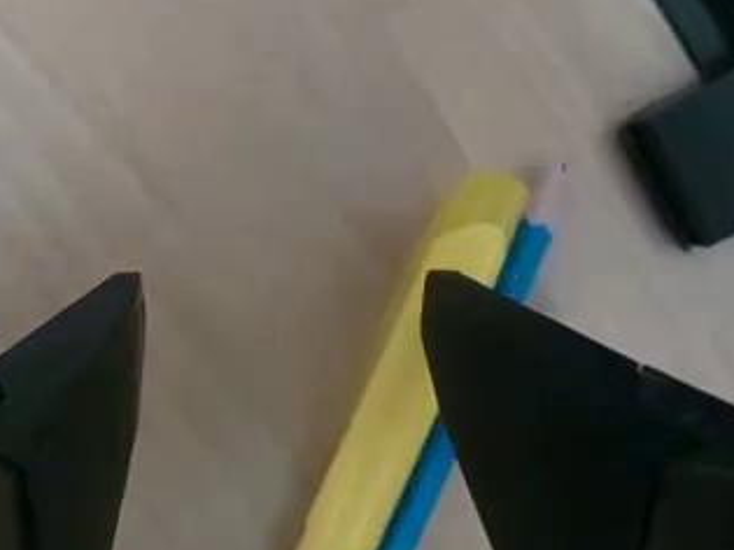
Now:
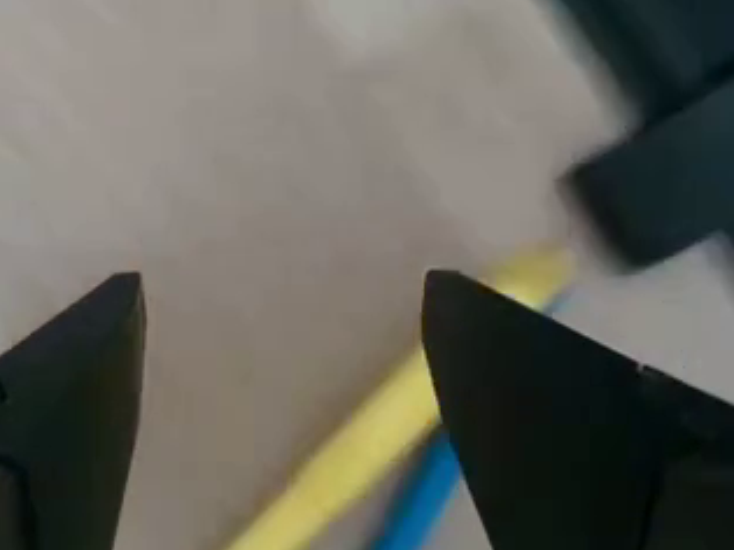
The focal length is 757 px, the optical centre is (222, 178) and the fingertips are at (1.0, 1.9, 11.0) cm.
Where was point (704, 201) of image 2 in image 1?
out of view
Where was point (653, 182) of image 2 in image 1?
[716, 143]
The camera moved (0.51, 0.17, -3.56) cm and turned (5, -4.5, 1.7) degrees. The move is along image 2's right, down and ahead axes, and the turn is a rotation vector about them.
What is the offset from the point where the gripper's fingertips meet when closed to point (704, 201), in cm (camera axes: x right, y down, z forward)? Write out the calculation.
Match in image 1: out of view, so can't triangulate
Depth ~ 15.9 cm
Right of the camera ~ 10.3 cm
Down from the camera ~ 0.5 cm
From the fingertips = (right, down, depth) - fingertips = (10.3, 0.5, 15.9) - (1.0, 1.9, 11.0) = (9.3, -1.4, 4.9) cm
Between the fingers? no
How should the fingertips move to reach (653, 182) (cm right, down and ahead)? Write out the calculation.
Match in image 1: (716, 143)
Lens distortion: small
Without the rotation = (716, 143) rotated by (-5, 4.5, -1.7) degrees = (805, 193)
Shift in x = 805 - 653 = 152 px
Pixels from centre = 805 - 222 = 583 px
Depth = (focal length * move right - pixels from centre * move ahead) / shift = (757 * 0.51 - 583 * (-3.56)) / 152 = (386.07 - (-2075.48)) / 152 = 2461.55 / 152 = 16.2 cm
Right of the camera = (x - centre x) * depth / focal length = (653 - 222) * 16.2 / 757 = 9.2 cm
Down from the camera = (y - centre y) * depth / focal length = (182 - 178) * 16.2 / 757 = 0.1 cm
From the fingertips = (right, down, depth) - fingertips = (9.2, 0.1, 16.2) - (1.0, 1.9, 11.0) = (8.2, -1.8, 5.2) cm
Between the fingers? no
